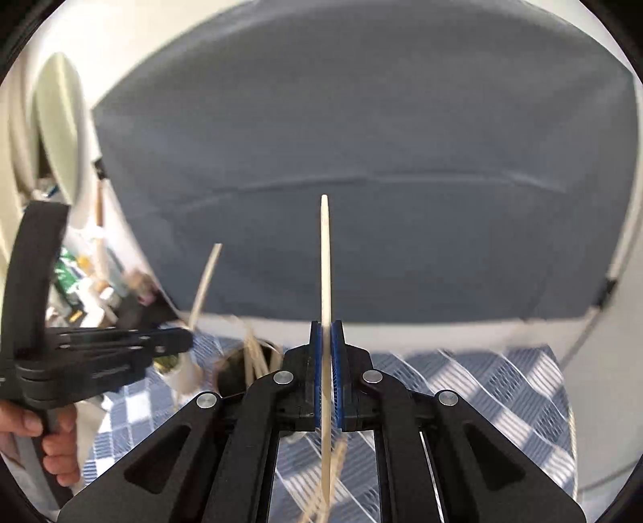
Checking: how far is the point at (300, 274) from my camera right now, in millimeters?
around 451 millimeters
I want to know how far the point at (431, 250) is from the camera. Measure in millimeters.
around 362 millimeters
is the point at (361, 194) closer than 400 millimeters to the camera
yep
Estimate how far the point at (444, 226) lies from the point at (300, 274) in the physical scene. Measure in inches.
around 10.3 inches
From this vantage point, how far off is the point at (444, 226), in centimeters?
around 33.2 centimeters
